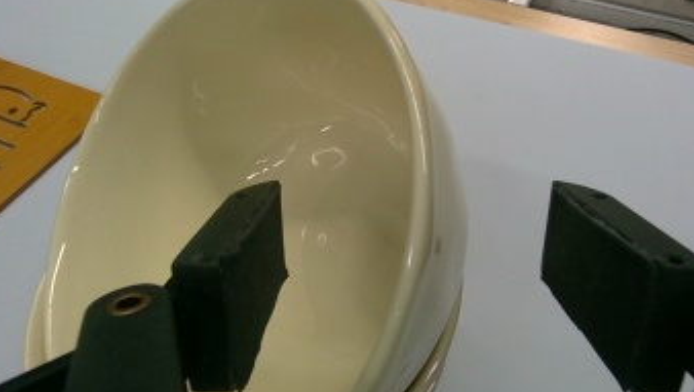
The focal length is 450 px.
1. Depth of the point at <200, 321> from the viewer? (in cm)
Looks like 7.1 cm.
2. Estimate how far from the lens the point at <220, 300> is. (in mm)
It's about 69 mm away.
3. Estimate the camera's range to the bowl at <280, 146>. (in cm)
Approximately 16.3 cm.
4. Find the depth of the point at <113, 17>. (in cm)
Maybe 36.3 cm.
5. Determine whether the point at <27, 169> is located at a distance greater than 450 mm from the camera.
no
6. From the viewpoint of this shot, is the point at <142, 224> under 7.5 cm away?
no
